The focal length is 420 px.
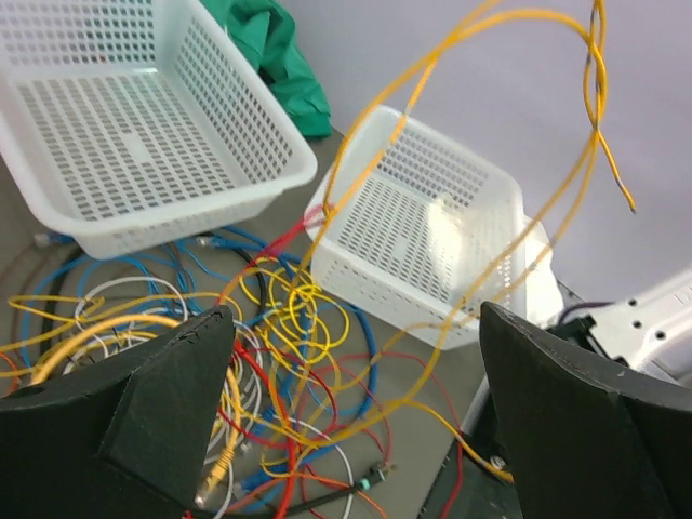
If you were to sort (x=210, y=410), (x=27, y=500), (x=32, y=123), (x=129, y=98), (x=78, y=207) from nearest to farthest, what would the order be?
(x=27, y=500) → (x=210, y=410) → (x=78, y=207) → (x=32, y=123) → (x=129, y=98)

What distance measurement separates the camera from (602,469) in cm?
7.4

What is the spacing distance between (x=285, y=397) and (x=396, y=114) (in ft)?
1.492

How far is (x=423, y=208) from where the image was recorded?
0.701 metres

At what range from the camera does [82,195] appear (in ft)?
1.439

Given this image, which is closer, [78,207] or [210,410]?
[210,410]

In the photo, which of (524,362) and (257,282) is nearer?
(524,362)

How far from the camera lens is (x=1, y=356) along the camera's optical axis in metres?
0.332

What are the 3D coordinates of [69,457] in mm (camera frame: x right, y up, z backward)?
(-44, -31, -66)

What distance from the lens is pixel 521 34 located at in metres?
0.591

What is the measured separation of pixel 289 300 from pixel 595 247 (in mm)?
505

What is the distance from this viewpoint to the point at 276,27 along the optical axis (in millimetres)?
673

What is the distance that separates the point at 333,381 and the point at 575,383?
37.6cm

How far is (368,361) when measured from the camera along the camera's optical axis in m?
0.473

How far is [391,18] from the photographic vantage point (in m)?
0.677

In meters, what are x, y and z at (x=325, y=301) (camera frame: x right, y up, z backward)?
(-0.030, -0.048, -0.500)

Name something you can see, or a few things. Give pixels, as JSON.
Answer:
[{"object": "yellow cable", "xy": [602, 91]}]

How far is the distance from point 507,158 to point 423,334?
1.155 ft
